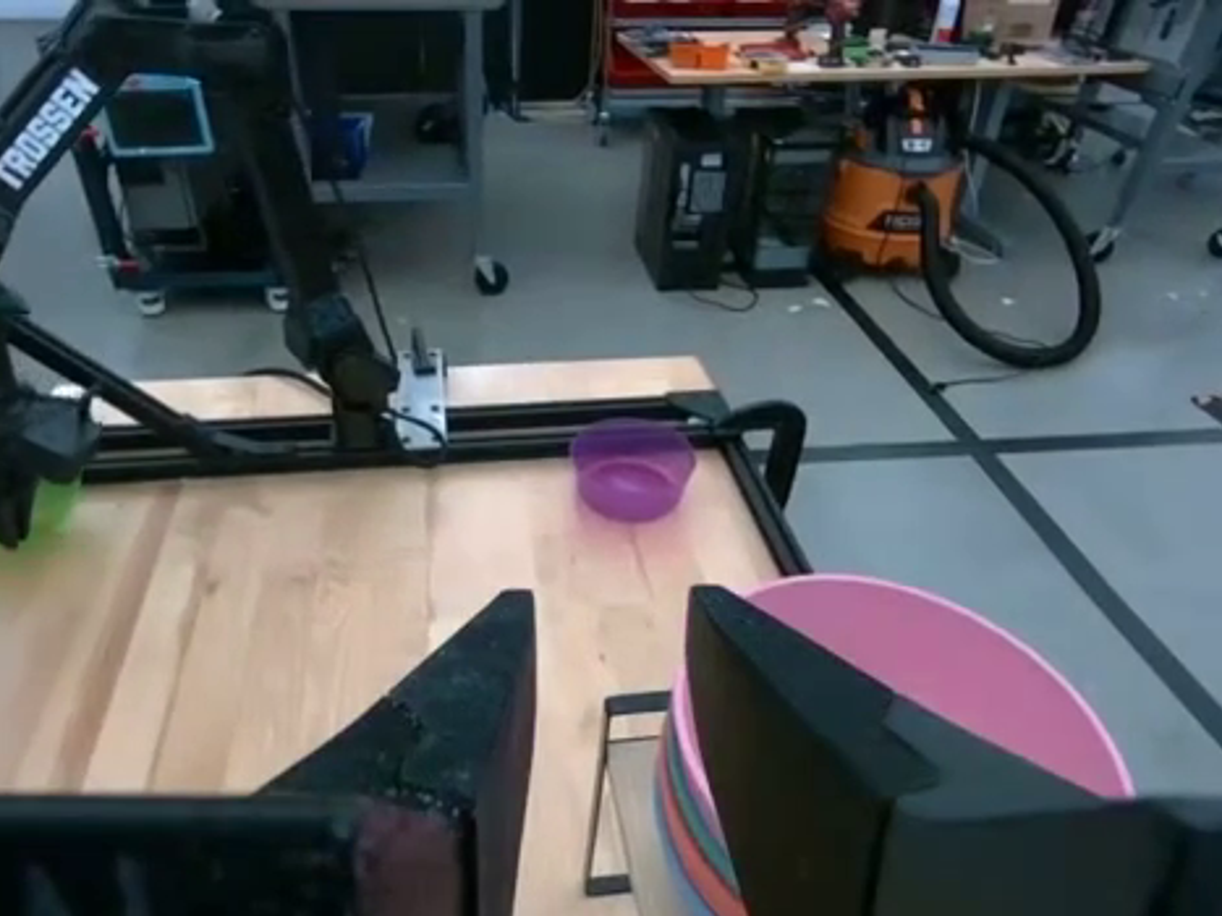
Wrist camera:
The physical width of the purple bowl near (634, 456) comes out to 4.3 in.
